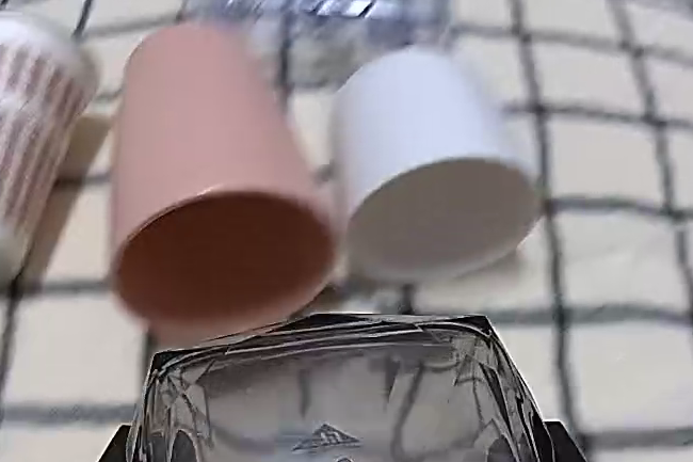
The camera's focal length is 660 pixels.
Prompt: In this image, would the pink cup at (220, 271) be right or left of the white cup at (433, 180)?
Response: left

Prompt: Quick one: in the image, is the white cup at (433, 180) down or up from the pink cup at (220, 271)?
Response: up

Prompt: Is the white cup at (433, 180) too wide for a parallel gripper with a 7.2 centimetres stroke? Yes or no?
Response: no

